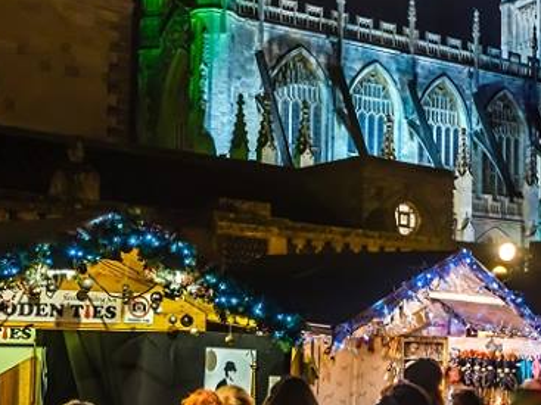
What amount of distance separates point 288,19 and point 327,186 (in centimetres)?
2235

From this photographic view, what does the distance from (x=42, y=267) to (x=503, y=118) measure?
42.9 m

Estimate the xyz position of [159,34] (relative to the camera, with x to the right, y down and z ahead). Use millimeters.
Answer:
(-4067, -6339, 39272)

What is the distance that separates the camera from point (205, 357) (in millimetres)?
7903

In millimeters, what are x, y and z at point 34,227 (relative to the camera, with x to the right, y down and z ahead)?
(-1596, 179, 7227)

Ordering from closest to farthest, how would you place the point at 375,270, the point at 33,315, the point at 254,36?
the point at 33,315
the point at 375,270
the point at 254,36

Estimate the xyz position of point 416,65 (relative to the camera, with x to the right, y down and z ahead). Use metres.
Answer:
(6.56, -6.18, 44.81)

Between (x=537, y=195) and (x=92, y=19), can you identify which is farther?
(x=537, y=195)

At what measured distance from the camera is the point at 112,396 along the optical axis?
8.02 meters

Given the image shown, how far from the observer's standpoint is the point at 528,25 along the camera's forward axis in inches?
2497

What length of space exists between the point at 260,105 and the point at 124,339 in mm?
28507

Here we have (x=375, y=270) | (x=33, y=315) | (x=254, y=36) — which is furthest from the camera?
(x=254, y=36)

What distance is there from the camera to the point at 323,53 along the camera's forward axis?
138ft

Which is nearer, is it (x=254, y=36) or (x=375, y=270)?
(x=375, y=270)

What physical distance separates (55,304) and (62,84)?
45.9 feet

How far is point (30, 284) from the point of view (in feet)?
22.4

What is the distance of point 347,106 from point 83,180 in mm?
27276

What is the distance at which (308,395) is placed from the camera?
189 inches

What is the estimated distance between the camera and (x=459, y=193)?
38.2 metres

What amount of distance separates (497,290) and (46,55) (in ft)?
43.6

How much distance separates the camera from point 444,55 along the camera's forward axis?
151 feet

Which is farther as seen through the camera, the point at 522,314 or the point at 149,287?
the point at 522,314

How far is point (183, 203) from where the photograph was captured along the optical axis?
18620 millimetres
